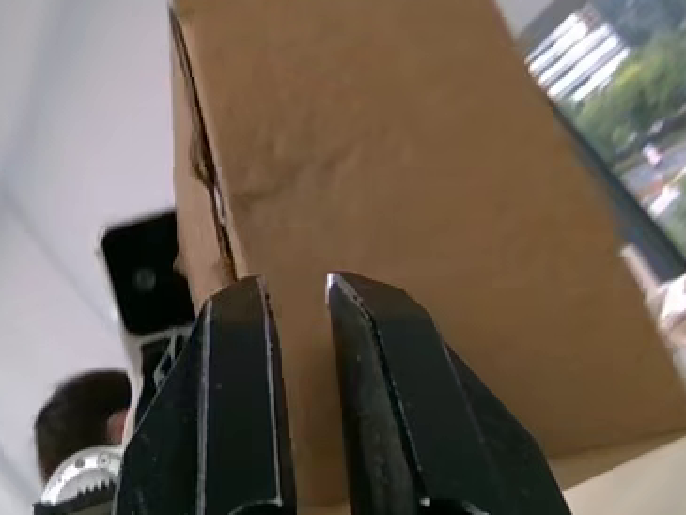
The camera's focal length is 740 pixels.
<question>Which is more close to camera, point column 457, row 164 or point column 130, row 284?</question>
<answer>Point column 457, row 164.</answer>
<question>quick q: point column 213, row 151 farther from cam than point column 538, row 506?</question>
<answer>Yes.</answer>
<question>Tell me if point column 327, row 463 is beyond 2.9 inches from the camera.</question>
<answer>Yes.</answer>
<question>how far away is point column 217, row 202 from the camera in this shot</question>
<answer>4.5 inches.</answer>
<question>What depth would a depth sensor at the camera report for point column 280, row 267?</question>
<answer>4.4 inches.</answer>
